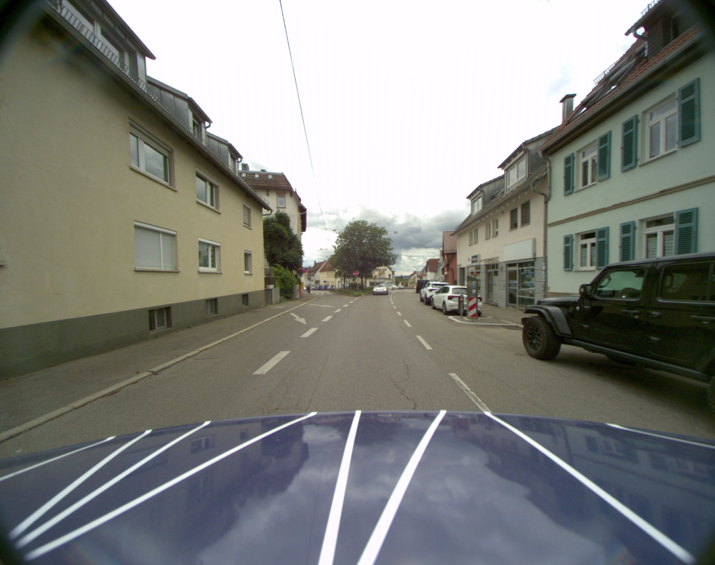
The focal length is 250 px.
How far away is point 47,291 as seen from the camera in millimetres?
5033

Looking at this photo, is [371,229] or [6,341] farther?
[371,229]

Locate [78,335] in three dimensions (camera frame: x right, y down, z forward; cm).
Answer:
(-625, 112, 559)

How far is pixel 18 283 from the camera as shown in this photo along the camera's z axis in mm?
4613

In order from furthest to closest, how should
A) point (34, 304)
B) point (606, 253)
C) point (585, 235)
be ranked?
point (585, 235) → point (606, 253) → point (34, 304)

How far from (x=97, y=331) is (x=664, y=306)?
10439 millimetres

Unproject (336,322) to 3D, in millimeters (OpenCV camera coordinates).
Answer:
(-966, 1614, 10866)

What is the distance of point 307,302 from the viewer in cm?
2315

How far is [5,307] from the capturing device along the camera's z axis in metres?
4.42

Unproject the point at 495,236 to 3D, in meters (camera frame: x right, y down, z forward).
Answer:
(8.90, -3.22, 16.43)

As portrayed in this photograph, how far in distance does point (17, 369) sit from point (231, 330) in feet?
17.5

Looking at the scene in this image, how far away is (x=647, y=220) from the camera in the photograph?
7.03 meters

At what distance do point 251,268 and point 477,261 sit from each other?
16.1 m

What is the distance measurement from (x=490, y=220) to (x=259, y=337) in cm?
1588

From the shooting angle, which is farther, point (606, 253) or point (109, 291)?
point (606, 253)

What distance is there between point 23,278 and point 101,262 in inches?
60.7

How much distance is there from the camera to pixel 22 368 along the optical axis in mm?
4617

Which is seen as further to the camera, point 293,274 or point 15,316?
point 293,274

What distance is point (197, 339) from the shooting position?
8.19m

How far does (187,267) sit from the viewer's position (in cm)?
942

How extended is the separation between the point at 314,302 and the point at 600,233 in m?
19.8

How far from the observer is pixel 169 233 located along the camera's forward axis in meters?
8.54

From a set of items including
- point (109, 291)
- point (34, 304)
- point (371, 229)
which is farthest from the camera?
point (371, 229)
